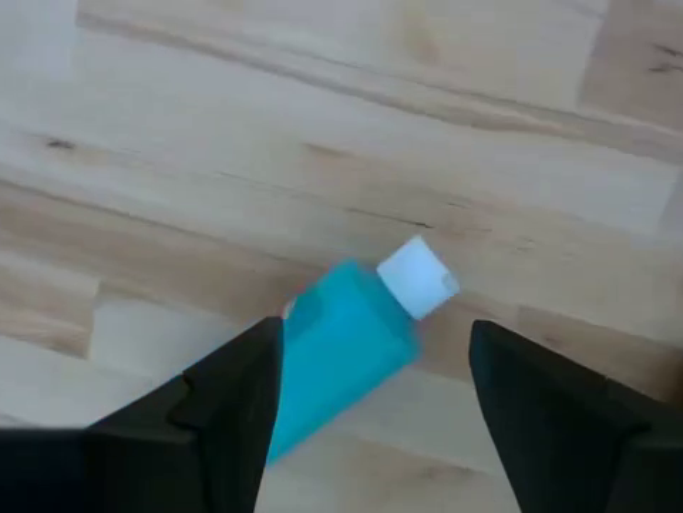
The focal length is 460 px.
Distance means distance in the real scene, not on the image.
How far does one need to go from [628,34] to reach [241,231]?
183mm

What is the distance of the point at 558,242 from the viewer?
0.207m

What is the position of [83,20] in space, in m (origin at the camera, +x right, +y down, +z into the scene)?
(-0.114, -0.104, 0.202)

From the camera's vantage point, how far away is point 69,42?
0.670ft

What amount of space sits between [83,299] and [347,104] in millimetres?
160

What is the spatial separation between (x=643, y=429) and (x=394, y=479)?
199 millimetres

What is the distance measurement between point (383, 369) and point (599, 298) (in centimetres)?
10.5

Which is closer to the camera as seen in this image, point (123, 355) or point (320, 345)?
point (320, 345)

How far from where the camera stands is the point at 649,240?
0.204 m

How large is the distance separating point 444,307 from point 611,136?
0.102 meters

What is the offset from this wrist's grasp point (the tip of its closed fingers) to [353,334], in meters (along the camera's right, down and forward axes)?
(-0.004, 0.012, 0.075)

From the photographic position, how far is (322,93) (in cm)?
20.1

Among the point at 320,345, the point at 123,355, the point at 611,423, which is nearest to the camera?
the point at 611,423

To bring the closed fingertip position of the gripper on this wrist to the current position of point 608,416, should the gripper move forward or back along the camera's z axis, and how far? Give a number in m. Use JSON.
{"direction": "back", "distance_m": 0.047}

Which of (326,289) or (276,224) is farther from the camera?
(276,224)

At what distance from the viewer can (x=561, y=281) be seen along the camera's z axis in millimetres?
210

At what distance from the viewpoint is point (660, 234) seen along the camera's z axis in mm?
203

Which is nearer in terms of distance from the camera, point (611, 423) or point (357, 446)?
point (611, 423)

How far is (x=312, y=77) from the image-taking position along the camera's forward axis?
0.658ft

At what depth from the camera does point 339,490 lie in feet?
0.784

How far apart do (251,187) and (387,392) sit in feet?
0.386

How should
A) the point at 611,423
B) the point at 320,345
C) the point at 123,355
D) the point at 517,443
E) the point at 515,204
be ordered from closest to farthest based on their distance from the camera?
the point at 611,423, the point at 517,443, the point at 320,345, the point at 515,204, the point at 123,355

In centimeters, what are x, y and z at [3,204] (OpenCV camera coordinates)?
(-16.4, -2.5, 22.1)

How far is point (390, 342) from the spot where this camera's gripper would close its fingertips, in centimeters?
7.9

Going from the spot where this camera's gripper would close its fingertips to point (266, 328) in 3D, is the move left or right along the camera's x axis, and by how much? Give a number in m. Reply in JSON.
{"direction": "left", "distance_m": 0.025}

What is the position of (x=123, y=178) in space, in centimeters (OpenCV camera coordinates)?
(-10.2, -3.6, 21.4)

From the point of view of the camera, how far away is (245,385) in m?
0.076
